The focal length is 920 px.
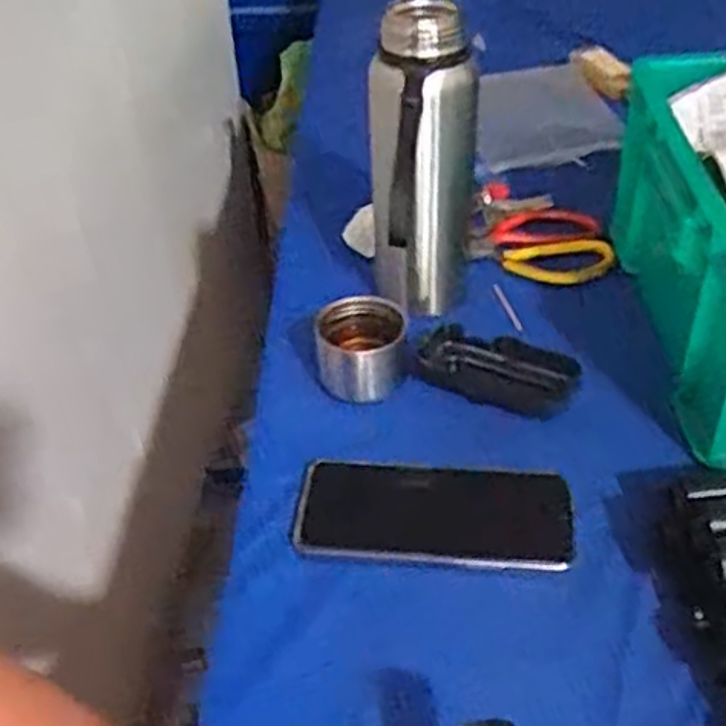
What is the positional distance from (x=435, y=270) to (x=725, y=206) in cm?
22.0

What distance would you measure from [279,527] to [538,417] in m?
0.199

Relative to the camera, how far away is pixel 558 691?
1.509 feet

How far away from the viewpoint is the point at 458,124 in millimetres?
639

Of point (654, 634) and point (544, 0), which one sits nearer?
point (654, 634)

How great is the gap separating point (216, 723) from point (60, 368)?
0.566 meters

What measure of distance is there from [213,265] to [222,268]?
1.7 cm

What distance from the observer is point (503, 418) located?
63.2cm

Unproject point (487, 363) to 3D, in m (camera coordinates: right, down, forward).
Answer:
(0.088, 0.002, 0.654)

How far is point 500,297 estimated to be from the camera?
0.741m

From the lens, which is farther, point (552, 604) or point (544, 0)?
point (544, 0)

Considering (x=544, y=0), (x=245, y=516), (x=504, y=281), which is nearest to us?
(x=245, y=516)

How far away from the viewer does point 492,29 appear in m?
1.232

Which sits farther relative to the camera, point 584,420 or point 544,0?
point 544,0

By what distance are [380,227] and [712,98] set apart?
25.0 cm

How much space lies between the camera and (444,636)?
0.490 m

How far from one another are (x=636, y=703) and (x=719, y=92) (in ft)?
1.442

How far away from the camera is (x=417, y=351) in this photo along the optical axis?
654 millimetres

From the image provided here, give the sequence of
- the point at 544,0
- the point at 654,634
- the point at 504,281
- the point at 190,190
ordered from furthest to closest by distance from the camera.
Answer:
1. the point at 190,190
2. the point at 544,0
3. the point at 504,281
4. the point at 654,634

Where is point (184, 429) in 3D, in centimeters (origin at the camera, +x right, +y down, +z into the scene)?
(-31.1, 11.8, 159.7)

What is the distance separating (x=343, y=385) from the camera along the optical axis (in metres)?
0.634

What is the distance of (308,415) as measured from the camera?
0.626 m

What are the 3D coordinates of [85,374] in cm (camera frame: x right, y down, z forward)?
(-29.9, 1.4, 98.9)
